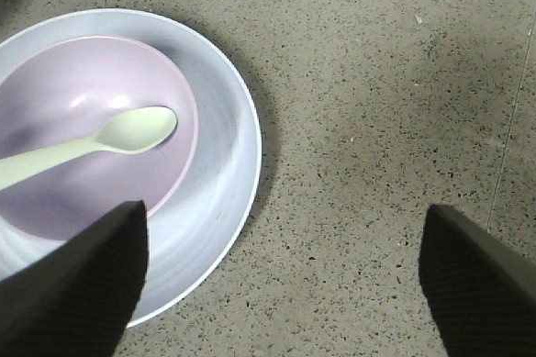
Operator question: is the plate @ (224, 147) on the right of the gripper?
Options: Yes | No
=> No
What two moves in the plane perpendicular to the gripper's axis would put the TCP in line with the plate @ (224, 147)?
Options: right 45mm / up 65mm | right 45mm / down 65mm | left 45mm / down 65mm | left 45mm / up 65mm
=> left 45mm / down 65mm
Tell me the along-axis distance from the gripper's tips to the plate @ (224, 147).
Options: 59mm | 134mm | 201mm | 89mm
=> 201mm
